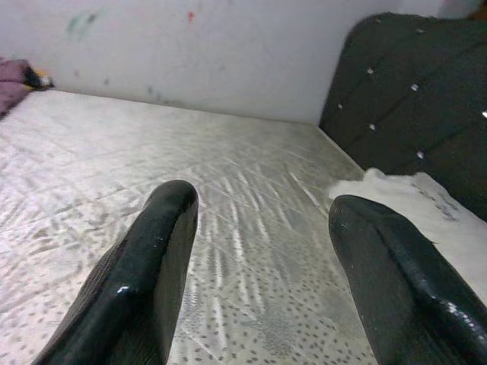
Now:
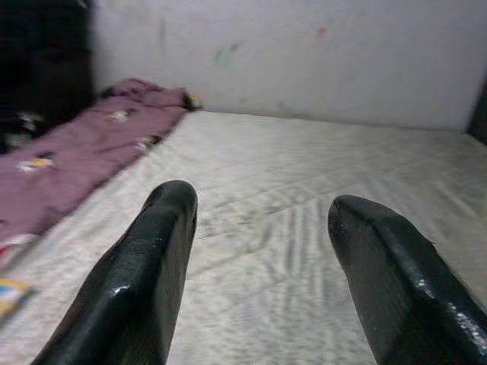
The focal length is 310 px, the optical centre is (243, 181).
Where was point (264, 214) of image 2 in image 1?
[119, 216]
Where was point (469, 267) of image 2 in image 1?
[310, 253]
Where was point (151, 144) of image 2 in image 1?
out of view
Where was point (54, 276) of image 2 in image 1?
out of view
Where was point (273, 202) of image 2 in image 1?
[131, 202]
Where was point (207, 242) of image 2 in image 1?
[43, 256]
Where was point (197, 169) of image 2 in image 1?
[39, 164]
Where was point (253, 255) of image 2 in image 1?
hidden
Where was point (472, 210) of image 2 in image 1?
[317, 199]
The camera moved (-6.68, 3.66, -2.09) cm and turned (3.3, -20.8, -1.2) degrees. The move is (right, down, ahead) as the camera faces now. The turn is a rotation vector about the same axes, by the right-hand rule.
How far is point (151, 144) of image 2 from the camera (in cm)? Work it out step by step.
Match in image 1: out of view, so can't triangulate
Estimated depth ≈ 111.7 cm
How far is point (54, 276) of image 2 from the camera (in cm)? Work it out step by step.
Match in image 1: out of view, so can't triangulate
Estimated depth ≈ 57.7 cm
